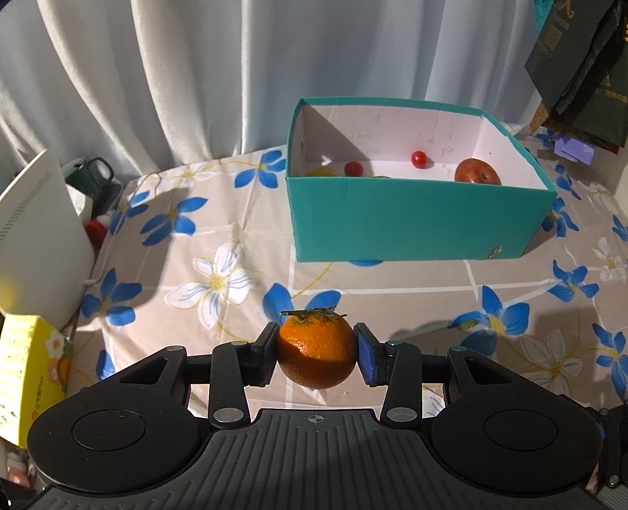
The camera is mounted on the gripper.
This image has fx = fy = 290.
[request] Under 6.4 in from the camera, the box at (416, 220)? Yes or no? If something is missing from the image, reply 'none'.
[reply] No.
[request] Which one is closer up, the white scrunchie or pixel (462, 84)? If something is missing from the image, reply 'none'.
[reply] none
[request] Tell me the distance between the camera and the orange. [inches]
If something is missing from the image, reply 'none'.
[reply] 4.9 in.
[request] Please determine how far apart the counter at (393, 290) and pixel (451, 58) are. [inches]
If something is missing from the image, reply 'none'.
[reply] 17.7 in.
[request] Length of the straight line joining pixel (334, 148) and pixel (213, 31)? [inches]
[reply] 10.2 in.
